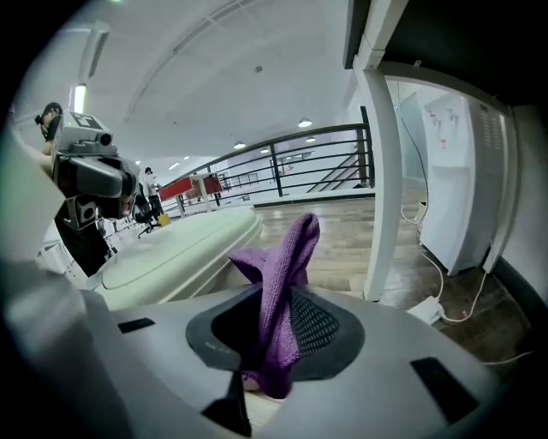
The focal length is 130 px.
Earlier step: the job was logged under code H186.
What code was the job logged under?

The job was logged under code H186.

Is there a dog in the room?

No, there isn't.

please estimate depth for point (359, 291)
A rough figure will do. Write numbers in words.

forty-two centimetres

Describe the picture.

A fisheye wrist-camera view shows a gripper holding a purple cloth in a bright indoor space, with a pale green padded surface, a dark railing and a white water dispenser in the background.

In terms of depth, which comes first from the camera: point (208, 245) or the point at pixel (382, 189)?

point (208, 245)

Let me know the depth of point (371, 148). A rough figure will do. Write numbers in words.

one hundred forty-three centimetres

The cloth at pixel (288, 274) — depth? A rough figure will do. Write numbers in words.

ten centimetres

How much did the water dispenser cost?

The photo can't show what it cost, so I can't tell.

